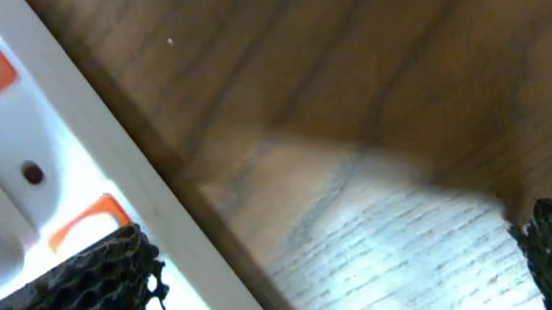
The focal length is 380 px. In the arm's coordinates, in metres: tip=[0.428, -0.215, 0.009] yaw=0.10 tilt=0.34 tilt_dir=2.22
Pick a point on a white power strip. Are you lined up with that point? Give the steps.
White power strip: pixel (48, 157)
Going straight down, the gripper lands at: (333, 219)
Offset right in the picture ≈ -0.074 m
Offset up in the picture ≈ 0.020 m
Picture right, in the arm's axes = (cos(yaw), sin(yaw)) = (cos(0.10), sin(0.10)) = (0.995, 0.100)
Picture up, in the arm's axes = (-sin(yaw), cos(yaw)) = (-0.100, 0.995)
Move = offset right × picture right + offset up × picture up = -0.074 × (0.995, 0.100) + 0.020 × (-0.100, 0.995) = (-0.076, 0.013) m
Goal = tip + move = (0.428, -0.215) + (-0.076, 0.013) = (0.352, -0.202) m
Length of the move = √((-0.076)² + 0.013²) = 0.077 m
Lined up (within 0.02 m)? 0.077 ≥ 0.02, so no
